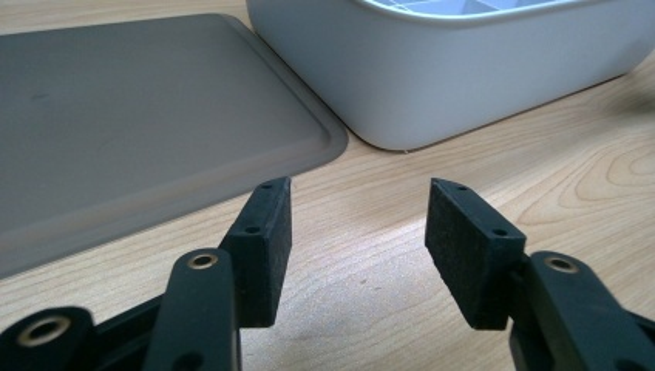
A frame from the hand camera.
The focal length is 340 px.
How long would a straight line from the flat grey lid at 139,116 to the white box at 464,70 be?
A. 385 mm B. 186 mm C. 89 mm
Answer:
B
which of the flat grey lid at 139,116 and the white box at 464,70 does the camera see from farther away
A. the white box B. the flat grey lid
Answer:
B
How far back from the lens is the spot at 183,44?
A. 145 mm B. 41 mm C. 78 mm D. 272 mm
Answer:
D
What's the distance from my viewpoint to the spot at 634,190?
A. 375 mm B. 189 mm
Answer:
B
